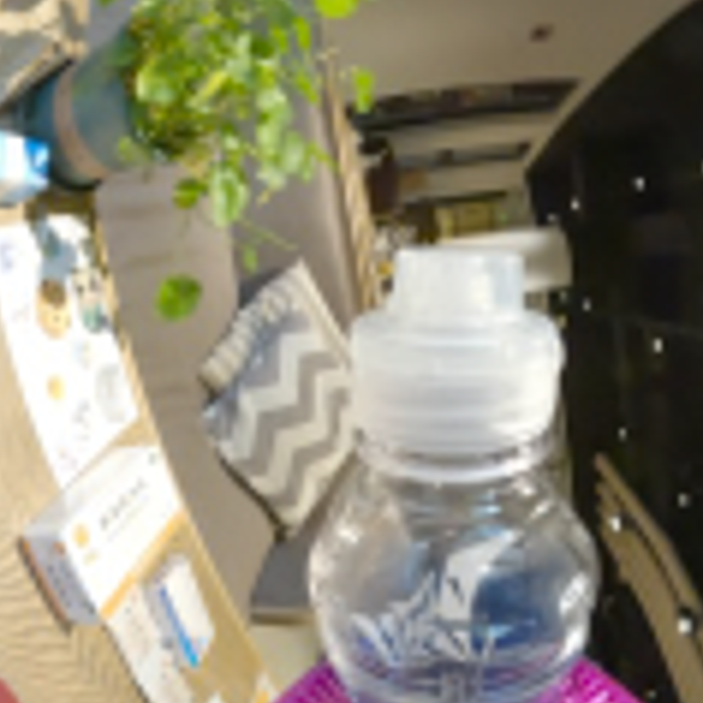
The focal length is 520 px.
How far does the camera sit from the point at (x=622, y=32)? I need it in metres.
2.191
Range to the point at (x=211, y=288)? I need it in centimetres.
126.6
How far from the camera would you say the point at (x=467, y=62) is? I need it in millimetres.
2733
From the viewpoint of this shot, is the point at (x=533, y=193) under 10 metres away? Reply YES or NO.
YES
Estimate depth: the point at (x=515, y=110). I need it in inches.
158.9
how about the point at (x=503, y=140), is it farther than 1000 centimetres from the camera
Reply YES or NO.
NO
